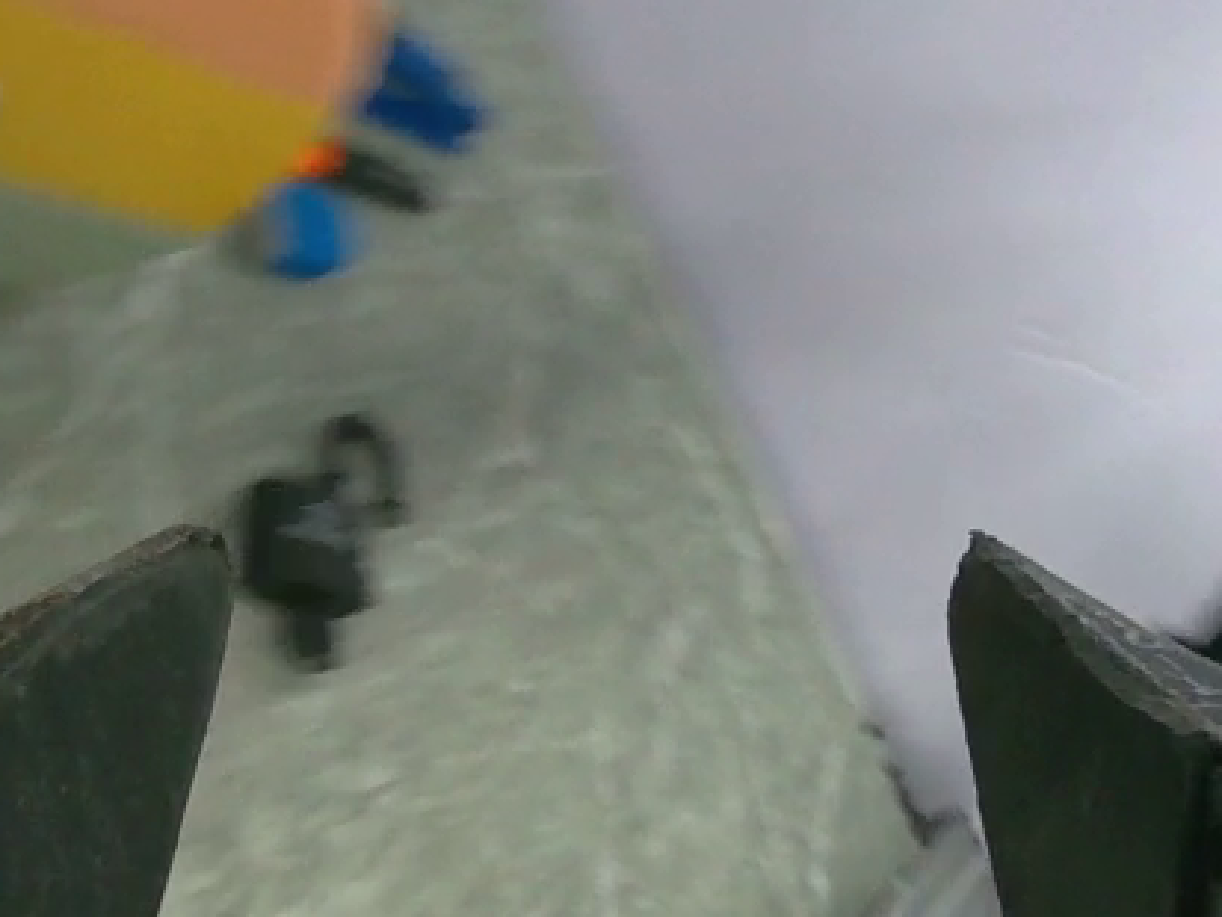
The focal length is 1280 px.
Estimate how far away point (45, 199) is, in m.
0.419
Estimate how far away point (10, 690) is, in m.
0.097
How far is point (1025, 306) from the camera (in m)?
0.763
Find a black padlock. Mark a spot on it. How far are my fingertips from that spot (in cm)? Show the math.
Where the fingertips would meet: at (586, 554), depth ≈ 14.9 cm
Black padlock: at (306, 528), depth ≈ 52.7 cm
Forward = object depth - fingertip depth = 52.7 - 14.9 = 37.8 cm
Right of the fingertips ≈ -13.1 cm
Down from the fingertips ≈ 3.4 cm
Straight-line distance = sqrt(forward^2 + right^2 + down^2) = sqrt(37.8^2 + (-13.1)^2 + 3.4^2) = 40.1 cm
